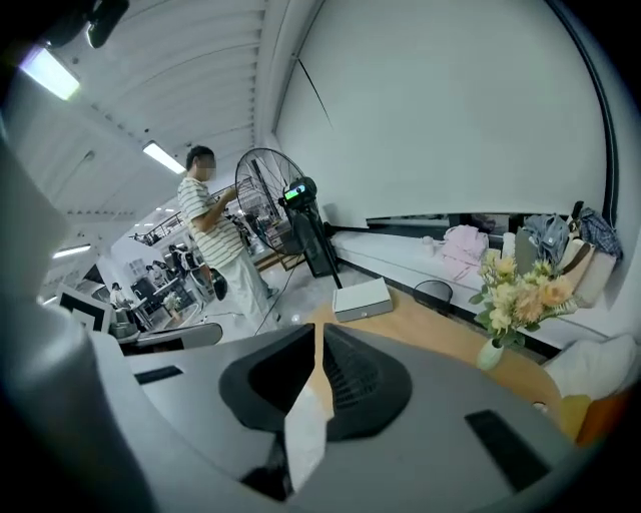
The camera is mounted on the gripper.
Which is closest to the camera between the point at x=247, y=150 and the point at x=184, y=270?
point at x=184, y=270
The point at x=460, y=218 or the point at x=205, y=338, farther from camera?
point at x=460, y=218
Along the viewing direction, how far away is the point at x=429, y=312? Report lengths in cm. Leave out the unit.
48.6
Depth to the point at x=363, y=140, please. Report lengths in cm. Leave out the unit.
101.5
